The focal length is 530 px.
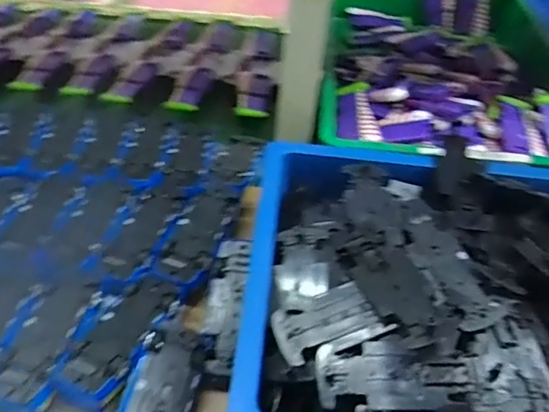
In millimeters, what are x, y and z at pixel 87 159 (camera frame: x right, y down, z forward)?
(-224, -56, 633)

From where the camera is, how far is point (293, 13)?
0.547 meters

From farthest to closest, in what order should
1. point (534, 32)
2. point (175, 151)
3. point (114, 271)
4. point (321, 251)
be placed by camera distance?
point (534, 32) > point (175, 151) > point (114, 271) > point (321, 251)

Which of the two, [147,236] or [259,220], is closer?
[259,220]

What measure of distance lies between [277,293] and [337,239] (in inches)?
2.67

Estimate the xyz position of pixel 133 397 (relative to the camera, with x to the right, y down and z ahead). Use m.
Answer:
(-0.109, 0.148, 0.414)

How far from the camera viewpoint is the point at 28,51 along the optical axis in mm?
853

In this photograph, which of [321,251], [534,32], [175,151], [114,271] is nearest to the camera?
[321,251]

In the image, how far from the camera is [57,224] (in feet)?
1.801

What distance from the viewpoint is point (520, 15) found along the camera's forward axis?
92.9 centimetres

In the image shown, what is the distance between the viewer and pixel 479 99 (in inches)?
27.29

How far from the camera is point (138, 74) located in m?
0.826

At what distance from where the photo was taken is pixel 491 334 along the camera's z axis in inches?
17.07

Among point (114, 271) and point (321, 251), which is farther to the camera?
point (114, 271)

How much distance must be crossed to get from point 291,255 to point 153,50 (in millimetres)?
567

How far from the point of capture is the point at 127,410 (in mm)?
407

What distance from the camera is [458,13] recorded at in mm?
1013

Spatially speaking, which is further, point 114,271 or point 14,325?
point 114,271

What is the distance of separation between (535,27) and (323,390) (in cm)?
79.3

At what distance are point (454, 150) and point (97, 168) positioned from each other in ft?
1.319

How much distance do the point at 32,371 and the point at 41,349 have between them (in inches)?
0.76

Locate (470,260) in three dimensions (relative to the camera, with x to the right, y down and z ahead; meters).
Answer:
(0.170, 0.047, 0.467)
